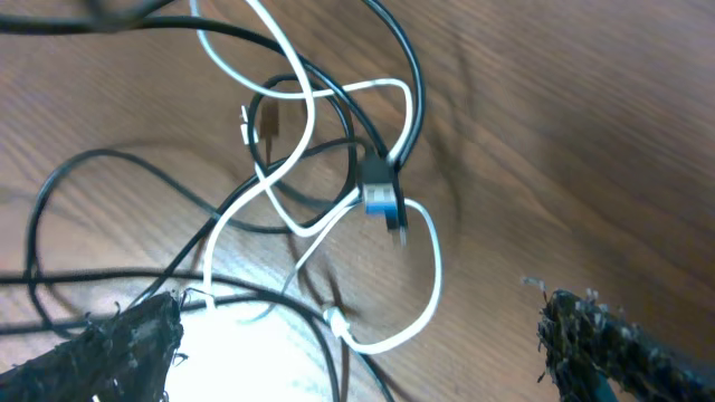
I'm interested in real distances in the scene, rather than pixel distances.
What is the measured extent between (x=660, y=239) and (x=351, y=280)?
209 mm

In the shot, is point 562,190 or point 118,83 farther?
point 118,83

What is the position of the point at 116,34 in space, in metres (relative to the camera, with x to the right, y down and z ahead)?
(-0.188, -0.131, 0.283)

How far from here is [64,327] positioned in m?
0.251

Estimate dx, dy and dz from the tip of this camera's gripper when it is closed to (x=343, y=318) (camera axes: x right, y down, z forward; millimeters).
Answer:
(-7, 45, 147)

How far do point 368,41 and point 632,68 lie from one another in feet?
0.628

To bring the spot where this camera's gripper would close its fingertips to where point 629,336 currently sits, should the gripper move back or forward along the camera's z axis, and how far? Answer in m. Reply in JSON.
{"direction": "back", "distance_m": 0.022}

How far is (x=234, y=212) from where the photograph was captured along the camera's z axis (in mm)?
258

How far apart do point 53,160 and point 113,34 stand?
108mm

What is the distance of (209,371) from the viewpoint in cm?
24.2

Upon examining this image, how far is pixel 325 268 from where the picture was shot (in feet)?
0.815

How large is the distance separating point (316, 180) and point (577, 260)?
0.605 feet

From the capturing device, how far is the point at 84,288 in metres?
0.255

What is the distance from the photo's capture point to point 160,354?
81mm

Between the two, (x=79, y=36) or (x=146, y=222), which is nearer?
(x=146, y=222)

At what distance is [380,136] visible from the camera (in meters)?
0.260

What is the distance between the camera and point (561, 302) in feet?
0.305

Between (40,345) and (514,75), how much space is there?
386 millimetres

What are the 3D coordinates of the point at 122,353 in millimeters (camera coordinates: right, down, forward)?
(-43, 29, 67)

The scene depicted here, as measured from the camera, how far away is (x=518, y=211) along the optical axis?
0.811 ft

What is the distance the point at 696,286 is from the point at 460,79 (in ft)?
0.677

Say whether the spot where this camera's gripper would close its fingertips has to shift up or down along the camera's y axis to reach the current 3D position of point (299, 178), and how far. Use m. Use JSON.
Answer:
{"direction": "up", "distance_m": 0.050}

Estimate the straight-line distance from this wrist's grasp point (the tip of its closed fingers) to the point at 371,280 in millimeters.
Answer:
153

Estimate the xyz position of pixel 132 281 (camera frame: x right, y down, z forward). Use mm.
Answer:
(-157, 58, 254)

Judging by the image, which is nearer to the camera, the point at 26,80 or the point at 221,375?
the point at 221,375
